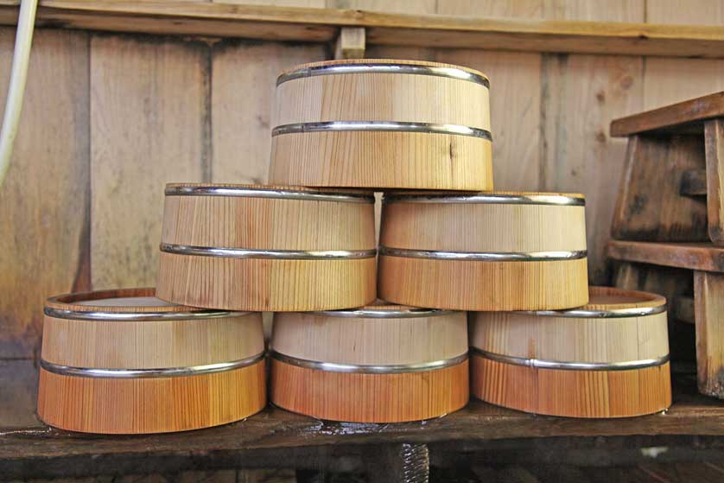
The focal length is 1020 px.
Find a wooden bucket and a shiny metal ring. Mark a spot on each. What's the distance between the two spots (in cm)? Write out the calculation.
Wooden bucket: pixel (147, 365), depth ≈ 106.2 cm
Shiny metal ring: pixel (149, 371), depth ≈ 106.0 cm
Difference in the image plane ≈ 0.7 cm
Depth difference = 106.2 - 106.0 = 0.2 cm
Distance = √(difference in the image plane² + depth difference²) = √(0.7² + 0.2²) = 0.7 cm
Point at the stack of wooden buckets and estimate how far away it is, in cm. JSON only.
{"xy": [362, 284], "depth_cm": 113.4}
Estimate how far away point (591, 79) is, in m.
1.45
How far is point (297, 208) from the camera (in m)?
1.08
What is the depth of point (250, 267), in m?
1.07
